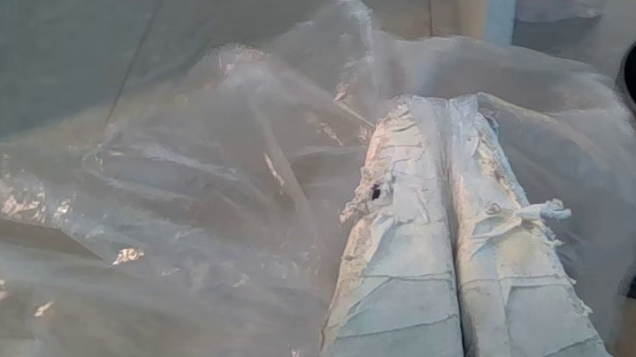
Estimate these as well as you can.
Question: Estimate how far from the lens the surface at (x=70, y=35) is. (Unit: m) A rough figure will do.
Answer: 1.3 metres.

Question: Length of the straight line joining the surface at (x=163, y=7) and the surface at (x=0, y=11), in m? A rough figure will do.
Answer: 0.4 metres.

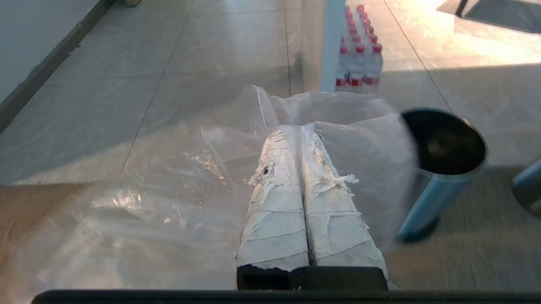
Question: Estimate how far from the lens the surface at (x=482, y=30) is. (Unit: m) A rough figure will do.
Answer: 1.4 metres.

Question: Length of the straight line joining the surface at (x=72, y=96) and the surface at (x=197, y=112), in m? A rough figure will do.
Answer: 0.6 metres.

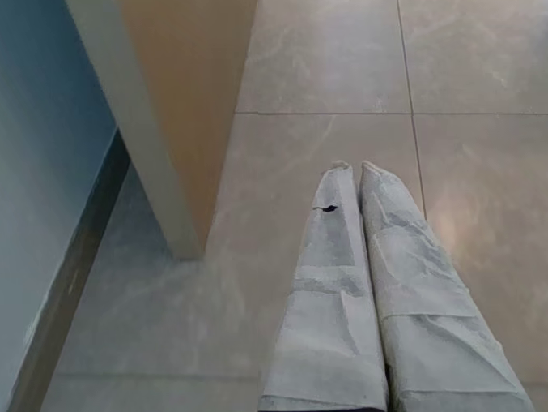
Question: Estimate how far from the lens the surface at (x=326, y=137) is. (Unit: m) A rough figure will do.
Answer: 1.1 metres.

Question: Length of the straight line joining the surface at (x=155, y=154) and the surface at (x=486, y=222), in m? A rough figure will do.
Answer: 0.6 metres.

